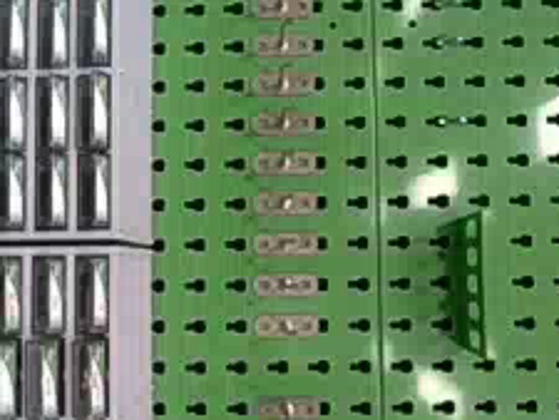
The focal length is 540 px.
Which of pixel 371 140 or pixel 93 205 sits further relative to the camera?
pixel 371 140

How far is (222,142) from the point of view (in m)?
0.67

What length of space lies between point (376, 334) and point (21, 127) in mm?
454

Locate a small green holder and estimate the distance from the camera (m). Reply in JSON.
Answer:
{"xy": [470, 284], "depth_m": 0.614}

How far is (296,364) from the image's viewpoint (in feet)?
2.10

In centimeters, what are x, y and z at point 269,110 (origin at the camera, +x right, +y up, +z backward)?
(-1.3, 12.3, -67.6)

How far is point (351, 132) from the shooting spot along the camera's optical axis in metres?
0.67

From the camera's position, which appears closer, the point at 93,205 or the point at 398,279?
the point at 93,205

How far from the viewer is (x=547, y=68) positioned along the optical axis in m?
0.69

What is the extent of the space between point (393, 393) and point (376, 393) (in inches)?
0.82

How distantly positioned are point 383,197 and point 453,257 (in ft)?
0.36

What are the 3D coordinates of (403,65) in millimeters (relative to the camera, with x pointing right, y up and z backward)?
(153, 178, -685)

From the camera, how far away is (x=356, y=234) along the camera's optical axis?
0.66 meters

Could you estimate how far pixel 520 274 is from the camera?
65.8 cm

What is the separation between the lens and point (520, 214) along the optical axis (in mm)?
666

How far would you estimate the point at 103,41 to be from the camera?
0.52m

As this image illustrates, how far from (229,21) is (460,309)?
45.3cm

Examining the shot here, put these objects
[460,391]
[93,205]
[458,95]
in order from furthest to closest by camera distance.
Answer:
1. [458,95]
2. [460,391]
3. [93,205]
